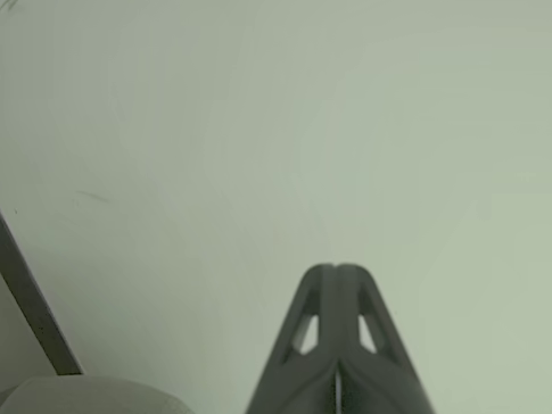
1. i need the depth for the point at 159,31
Maybe 547 millimetres.
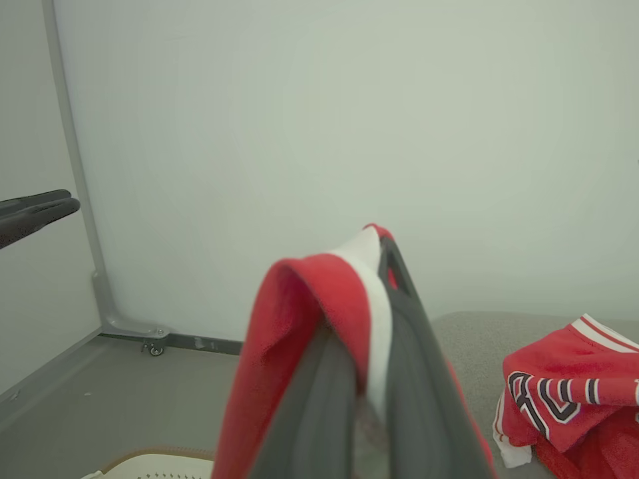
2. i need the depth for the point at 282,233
Maybe 884 millimetres.
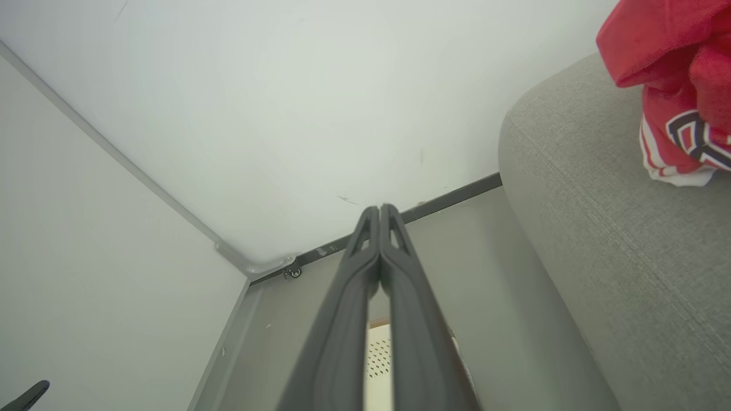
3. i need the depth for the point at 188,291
Maybe 873 millimetres.
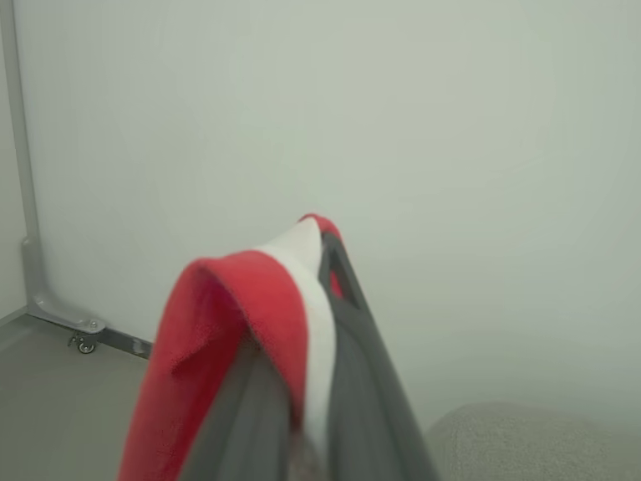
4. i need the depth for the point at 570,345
Maybe 673 millimetres.
